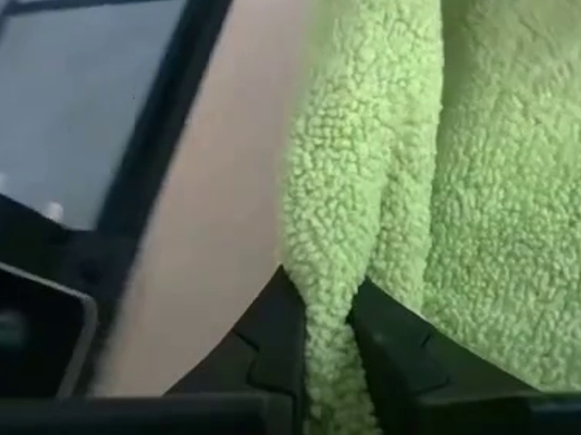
The camera is separated from the spot at pixel [563, 242] by ninety-eight millimetres.
From the viewpoint of this photo, the spot at pixel [498, 44] is one hundred eighteen millimetres away.
The spot at pixel [541, 118] sits one hundred eight millimetres from the camera.
Along the camera's viewing axis, the spot at pixel [450, 356] is sixty-nine millimetres out.
The segment joining the spot at pixel [563, 242] and the spot at pixel [292, 282] has a length of fifty-three millimetres.
The z-distance from the camera to the spot at pixel [292, 282] is ninety-three millimetres.
The spot at pixel [383, 259] sits ninety-nine millimetres from the camera.
The spot at pixel [504, 102] lies at roughly one hundred twelve millimetres from the camera.
